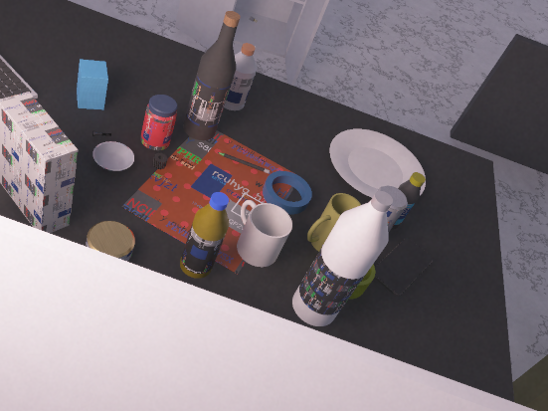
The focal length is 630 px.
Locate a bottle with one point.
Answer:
(212, 83)

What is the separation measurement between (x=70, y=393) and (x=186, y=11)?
6.850ft

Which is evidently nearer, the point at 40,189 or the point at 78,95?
the point at 40,189

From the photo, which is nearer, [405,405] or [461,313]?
[405,405]

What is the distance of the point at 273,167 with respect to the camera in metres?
1.43

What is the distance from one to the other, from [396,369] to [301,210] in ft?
2.12

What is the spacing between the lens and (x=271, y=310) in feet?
3.82

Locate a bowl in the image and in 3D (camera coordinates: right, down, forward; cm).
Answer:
[113,156], at (-33.2, -10.1, 129.3)

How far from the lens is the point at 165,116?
127.8 cm

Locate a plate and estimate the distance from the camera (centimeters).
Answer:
(372, 160), 154.8 centimeters

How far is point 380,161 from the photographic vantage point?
1555 mm

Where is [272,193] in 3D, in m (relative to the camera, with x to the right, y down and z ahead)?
(-0.004, -0.025, 1.334)

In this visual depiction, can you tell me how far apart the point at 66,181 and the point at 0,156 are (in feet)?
0.53

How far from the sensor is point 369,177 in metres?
1.50

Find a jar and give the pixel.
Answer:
(159, 122)

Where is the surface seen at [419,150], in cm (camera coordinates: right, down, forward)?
(37.3, -14.1, 164.1)

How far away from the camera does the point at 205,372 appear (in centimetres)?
81.5

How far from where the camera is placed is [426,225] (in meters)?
1.46

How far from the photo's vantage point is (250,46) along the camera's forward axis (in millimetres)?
1432

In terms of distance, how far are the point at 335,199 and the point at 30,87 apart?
2.287 ft

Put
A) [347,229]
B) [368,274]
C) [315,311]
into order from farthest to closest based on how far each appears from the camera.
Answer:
[368,274], [315,311], [347,229]
